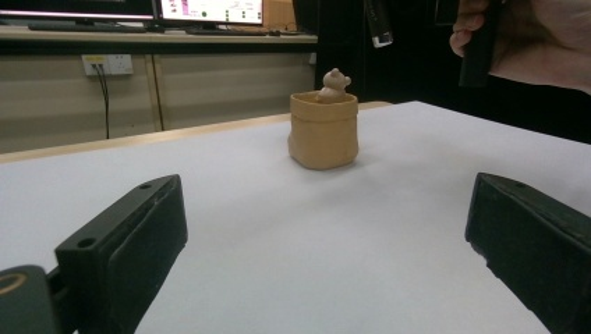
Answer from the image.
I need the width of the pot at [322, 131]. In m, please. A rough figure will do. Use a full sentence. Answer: The real-world width of the pot at [322, 131] is close to 0.07 m.
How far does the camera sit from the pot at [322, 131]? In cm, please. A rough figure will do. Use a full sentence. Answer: In this image, the depth of the pot at [322, 131] is roughly 32 cm.
